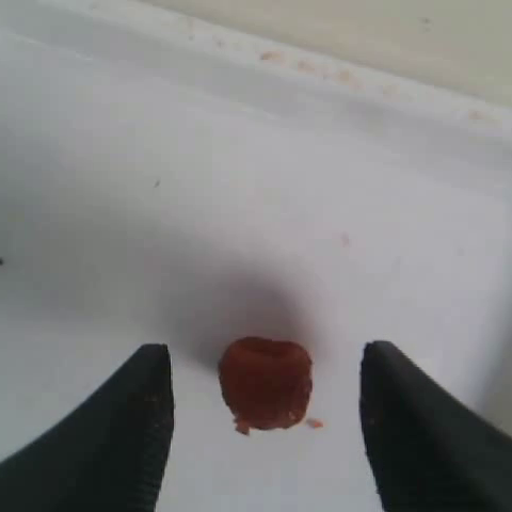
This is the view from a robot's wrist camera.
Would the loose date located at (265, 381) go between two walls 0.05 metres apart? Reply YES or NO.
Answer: YES
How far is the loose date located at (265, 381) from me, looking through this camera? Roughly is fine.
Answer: 13 centimetres
